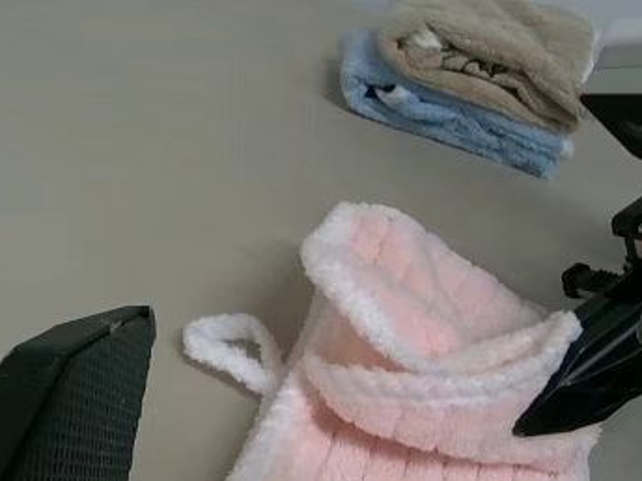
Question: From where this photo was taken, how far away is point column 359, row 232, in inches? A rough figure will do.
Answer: 10 inches

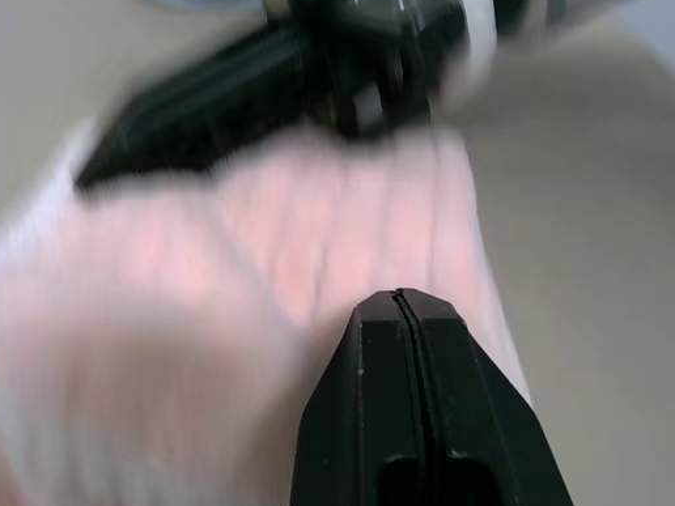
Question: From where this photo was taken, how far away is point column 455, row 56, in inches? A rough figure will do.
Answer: 6 inches

